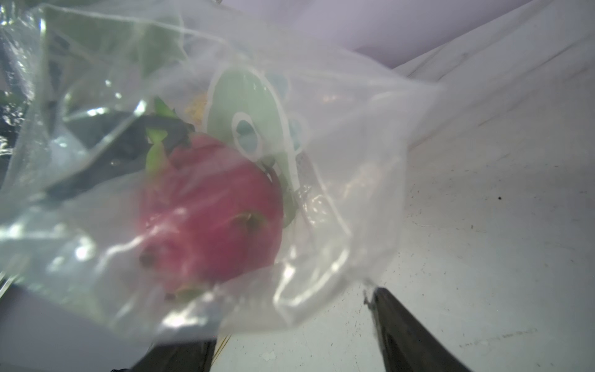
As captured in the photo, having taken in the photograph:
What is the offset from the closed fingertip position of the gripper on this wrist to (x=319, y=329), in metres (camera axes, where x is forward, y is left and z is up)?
(0.189, -0.034, -0.137)

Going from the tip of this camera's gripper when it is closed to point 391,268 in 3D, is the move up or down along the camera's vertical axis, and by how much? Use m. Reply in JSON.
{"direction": "down", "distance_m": 0.047}

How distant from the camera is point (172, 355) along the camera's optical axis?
6.2 centimetres

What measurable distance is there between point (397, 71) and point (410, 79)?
52mm

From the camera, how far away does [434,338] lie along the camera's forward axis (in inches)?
2.59

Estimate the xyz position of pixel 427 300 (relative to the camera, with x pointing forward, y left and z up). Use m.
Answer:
(0.213, -0.137, -0.113)

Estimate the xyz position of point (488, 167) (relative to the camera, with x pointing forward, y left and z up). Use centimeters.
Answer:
(22.9, -21.4, 1.5)

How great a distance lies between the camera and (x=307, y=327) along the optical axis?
297mm

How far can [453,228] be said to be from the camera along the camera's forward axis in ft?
0.742

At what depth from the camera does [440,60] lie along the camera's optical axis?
1.158 feet

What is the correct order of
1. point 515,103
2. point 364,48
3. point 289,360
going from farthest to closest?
1. point 364,48
2. point 289,360
3. point 515,103

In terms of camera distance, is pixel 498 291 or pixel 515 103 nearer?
pixel 498 291

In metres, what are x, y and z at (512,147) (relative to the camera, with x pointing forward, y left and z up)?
(0.222, -0.233, 0.034)

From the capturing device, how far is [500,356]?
0.536ft

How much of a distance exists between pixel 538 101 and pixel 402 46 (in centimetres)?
26.0

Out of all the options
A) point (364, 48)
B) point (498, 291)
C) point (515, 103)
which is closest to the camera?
point (498, 291)

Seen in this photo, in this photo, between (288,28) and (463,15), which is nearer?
(463,15)

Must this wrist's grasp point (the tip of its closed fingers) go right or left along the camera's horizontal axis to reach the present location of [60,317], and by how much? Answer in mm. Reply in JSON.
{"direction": "left", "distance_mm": 648}

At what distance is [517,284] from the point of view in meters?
0.175

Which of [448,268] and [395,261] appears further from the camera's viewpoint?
[395,261]

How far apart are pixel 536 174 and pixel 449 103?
0.473 feet

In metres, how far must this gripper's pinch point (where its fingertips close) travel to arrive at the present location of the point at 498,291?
0.200

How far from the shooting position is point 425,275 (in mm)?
225

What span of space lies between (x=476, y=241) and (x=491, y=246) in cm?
1.2

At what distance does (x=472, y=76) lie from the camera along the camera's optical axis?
0.964ft

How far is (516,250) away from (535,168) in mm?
79
